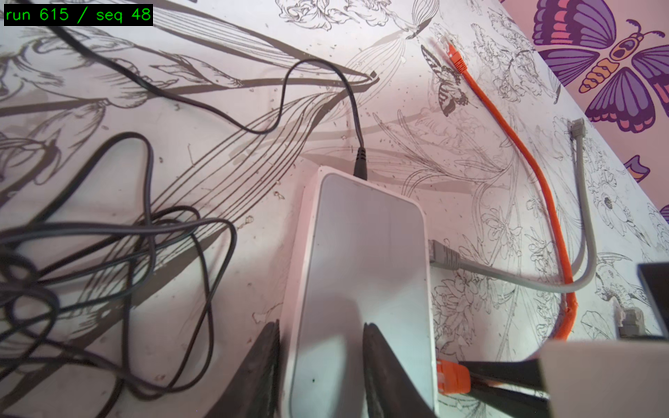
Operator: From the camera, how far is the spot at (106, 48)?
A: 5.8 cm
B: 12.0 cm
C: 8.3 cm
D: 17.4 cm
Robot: B: 12.0 cm
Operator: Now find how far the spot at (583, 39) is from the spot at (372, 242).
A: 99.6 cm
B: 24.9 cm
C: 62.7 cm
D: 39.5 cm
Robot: C: 62.7 cm
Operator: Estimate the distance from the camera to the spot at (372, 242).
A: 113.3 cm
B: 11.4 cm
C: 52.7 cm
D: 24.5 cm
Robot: B: 11.4 cm
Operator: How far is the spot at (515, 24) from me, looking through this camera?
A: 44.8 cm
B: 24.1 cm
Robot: A: 44.8 cm
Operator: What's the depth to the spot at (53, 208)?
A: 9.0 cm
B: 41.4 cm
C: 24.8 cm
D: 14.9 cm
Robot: A: 9.0 cm
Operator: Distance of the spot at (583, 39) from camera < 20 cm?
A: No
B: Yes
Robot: A: No
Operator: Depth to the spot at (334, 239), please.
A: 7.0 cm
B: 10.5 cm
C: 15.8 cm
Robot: B: 10.5 cm
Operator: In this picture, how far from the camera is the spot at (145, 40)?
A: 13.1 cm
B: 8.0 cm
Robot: A: 13.1 cm
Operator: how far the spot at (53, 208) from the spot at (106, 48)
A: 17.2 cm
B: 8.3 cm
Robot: B: 8.3 cm
